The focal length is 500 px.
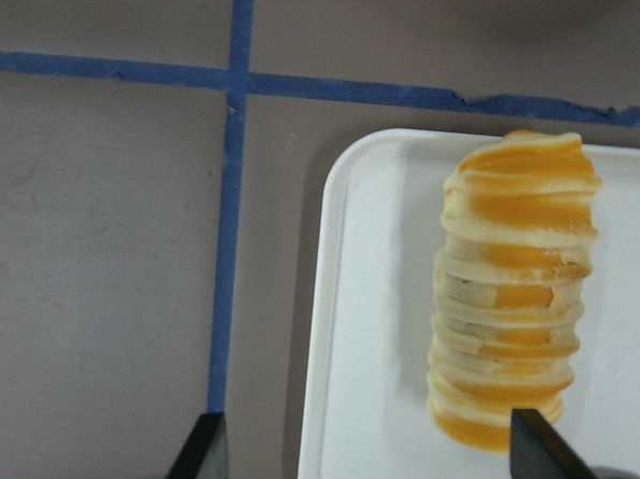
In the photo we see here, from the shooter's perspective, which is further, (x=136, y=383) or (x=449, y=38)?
(x=136, y=383)

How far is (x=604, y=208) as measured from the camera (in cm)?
23.8

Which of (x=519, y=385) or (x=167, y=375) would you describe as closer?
(x=519, y=385)

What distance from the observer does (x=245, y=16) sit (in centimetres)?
23.7

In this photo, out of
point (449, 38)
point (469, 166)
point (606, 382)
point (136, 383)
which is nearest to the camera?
point (469, 166)

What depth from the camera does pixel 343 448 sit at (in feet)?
0.882

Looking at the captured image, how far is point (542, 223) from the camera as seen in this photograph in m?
0.199

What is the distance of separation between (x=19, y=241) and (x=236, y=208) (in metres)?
0.118

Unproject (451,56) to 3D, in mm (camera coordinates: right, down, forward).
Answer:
(62, -86, 233)

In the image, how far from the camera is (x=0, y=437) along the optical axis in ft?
0.944

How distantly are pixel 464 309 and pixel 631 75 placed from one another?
13.6 cm

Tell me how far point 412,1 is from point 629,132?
4.73 inches

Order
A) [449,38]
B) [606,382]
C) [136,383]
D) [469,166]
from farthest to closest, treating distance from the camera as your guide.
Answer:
[136,383] > [606,382] > [449,38] > [469,166]

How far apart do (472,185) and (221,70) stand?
131 mm

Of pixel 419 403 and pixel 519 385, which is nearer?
pixel 519 385

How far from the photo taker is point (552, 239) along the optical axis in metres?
0.199

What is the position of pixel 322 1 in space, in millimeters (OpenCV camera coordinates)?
(1, -112, 234)

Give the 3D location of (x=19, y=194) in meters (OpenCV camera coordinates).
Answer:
(-0.155, -0.023, 0.261)

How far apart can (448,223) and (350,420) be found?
12.2 centimetres

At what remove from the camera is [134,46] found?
9.61 inches

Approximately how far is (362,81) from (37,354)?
22.8 centimetres

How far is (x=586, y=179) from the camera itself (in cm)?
20.1

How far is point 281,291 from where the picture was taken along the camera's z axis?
259 millimetres
